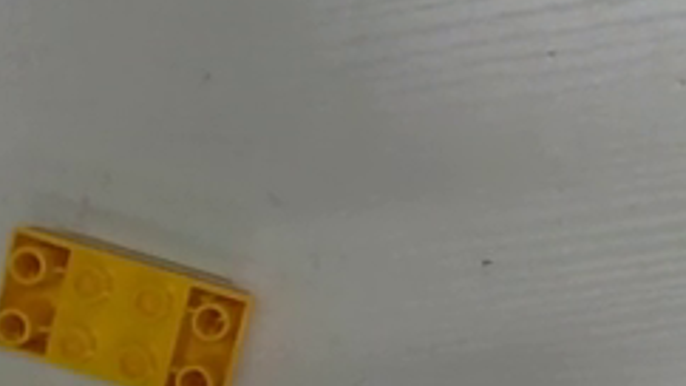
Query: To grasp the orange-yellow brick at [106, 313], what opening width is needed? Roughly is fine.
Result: Somewhere near 3 cm.
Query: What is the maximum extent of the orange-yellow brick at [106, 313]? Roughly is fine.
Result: My estimate is 6 cm.
